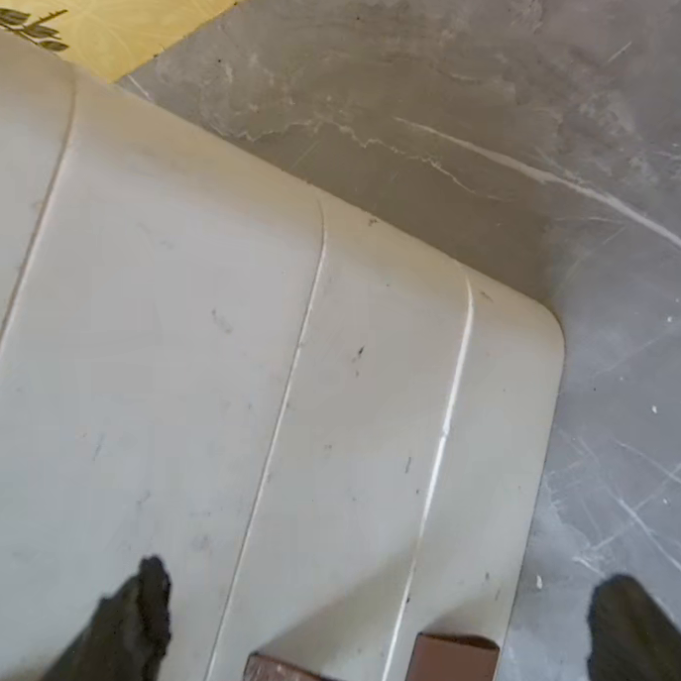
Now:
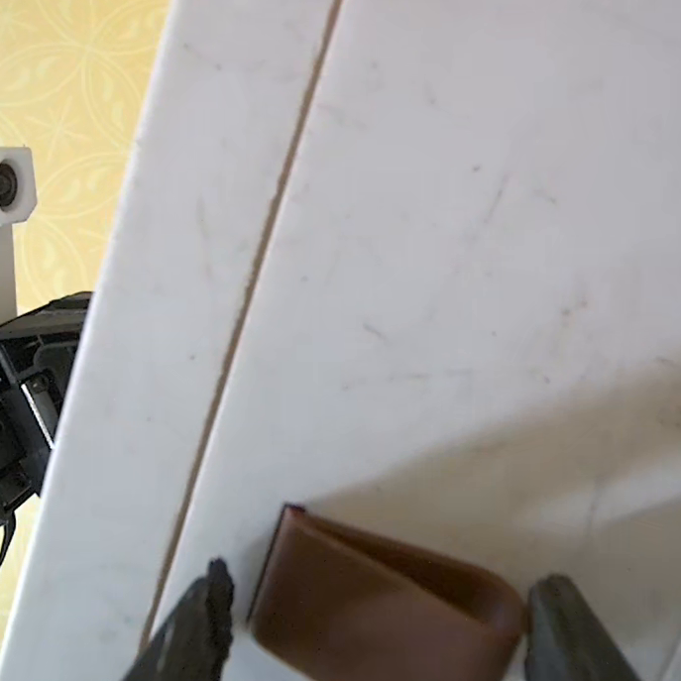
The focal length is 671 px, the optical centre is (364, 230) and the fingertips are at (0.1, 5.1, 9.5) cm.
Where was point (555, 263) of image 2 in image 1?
[131, 477]
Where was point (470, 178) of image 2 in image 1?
[79, 442]
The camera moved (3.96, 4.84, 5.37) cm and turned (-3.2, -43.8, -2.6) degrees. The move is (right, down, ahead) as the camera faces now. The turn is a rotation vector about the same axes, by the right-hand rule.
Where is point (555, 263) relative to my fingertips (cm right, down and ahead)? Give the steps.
Match in image 1: (131, 477)
Lens distortion: small, but non-square pixels can throw off triangulation
Depth by eye ≈ 9.3 cm
Right of the camera = (x - centre x) · depth / focal length = (555 - 364) · 9.3 / 671 = 2.6 cm
Down from the camera = (y - centre y) · depth / focal length = (263 - 230) · 9.3 / 671 = 0.5 cm
Offset = (right, down, depth) - fingertips = (2.6, 0.5, 9.3) - (0.1, 5.1, 9.5) = (2.5, -4.6, -0.2) cm
Between the fingers? no
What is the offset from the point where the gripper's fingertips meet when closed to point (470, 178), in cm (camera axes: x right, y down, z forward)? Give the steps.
Match in image 1: (79, 442)
Lens distortion: small, but non-square pixels can throw off triangulation
Depth by eye ≈ 9.2 cm
Right of the camera = (x - centre x) · depth / focal length = (470 - 364) · 9.2 / 671 = 1.5 cm
Down from the camera = (y - centre y) · depth / focal length = (178 - 230) · 9.2 / 671 = -0.7 cm
Offset = (right, down, depth) - fingertips = (1.5, -0.7, 9.2) - (0.1, 5.1, 9.5) = (1.4, -5.8, -0.3) cm
Between the fingers? no
